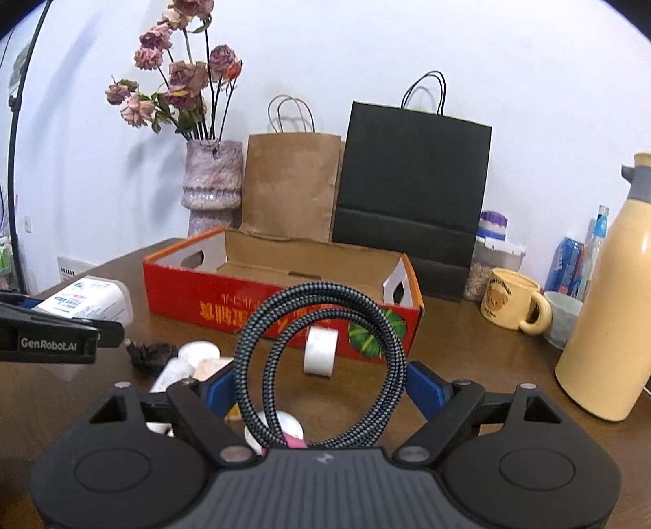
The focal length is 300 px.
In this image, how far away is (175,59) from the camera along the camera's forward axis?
22.01 inches

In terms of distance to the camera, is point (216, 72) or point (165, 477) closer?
point (165, 477)

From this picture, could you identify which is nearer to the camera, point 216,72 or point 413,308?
point 413,308

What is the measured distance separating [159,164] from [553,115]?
0.999 m

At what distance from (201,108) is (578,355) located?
2.424 feet

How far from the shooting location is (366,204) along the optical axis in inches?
20.14

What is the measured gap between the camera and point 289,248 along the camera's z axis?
526 millimetres

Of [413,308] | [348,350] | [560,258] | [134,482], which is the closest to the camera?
[134,482]

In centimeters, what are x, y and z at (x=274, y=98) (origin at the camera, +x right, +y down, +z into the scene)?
(-11.8, -43.8, 57.1)

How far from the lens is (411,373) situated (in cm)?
12.5

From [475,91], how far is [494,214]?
0.923ft

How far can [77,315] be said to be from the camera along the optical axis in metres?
0.146

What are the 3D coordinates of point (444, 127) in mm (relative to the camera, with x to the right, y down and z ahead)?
(202, -285, 436)

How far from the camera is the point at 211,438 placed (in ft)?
0.199

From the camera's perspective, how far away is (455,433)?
0.208 ft

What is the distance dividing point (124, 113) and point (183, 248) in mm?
341

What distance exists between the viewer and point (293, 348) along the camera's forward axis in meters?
0.326

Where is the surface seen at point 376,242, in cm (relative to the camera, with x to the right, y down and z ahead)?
(8.8, -9.1, 52.7)

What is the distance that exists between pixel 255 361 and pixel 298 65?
0.623 metres

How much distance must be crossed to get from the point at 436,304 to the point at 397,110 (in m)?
0.349

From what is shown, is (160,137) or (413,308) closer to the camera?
(413,308)

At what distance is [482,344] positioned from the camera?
1.245 feet

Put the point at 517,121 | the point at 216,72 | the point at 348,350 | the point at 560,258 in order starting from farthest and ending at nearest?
the point at 560,258
the point at 517,121
the point at 216,72
the point at 348,350
